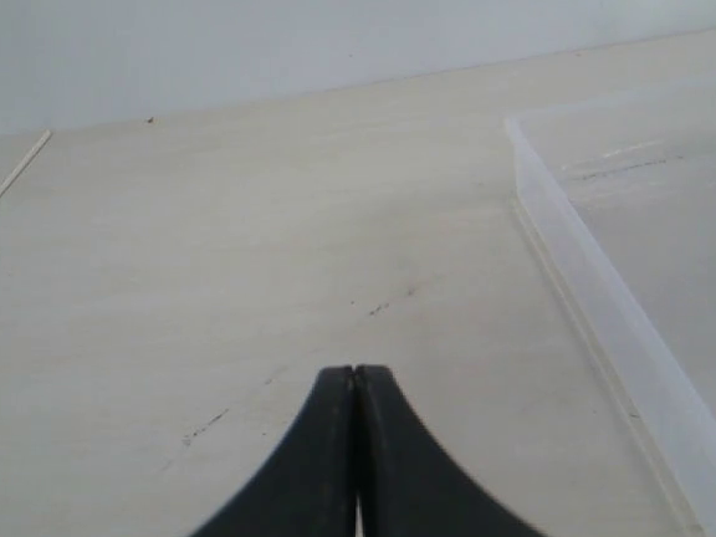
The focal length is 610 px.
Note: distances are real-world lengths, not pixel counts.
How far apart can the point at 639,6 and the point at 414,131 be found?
0.28 meters

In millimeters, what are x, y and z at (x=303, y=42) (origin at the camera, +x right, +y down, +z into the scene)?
(-55, -231, 619)

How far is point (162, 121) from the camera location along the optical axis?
650 mm

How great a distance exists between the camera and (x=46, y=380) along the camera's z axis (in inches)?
14.41

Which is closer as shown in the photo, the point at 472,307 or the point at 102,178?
the point at 472,307

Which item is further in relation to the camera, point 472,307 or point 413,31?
point 413,31

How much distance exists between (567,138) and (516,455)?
25.6 centimetres

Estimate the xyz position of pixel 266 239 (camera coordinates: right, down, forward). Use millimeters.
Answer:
(-67, -22, 447)

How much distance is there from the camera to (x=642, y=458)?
27.2 cm

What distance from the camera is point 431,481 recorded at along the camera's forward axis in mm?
78

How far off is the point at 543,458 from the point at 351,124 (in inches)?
15.10

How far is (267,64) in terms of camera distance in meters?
0.63

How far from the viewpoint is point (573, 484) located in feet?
0.88

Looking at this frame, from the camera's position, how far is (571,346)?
32.8cm

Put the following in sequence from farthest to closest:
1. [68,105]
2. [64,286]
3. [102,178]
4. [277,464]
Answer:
[68,105] → [102,178] → [64,286] → [277,464]

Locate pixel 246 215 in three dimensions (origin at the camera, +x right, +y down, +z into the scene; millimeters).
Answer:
(-87, -41, 476)

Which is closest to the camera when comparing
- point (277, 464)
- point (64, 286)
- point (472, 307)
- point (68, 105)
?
point (277, 464)

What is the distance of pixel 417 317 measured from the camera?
36.2cm

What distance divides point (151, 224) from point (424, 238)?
0.22 metres

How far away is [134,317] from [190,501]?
151mm

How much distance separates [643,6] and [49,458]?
64.6cm

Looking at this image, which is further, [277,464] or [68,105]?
[68,105]

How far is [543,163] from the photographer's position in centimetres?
37.7
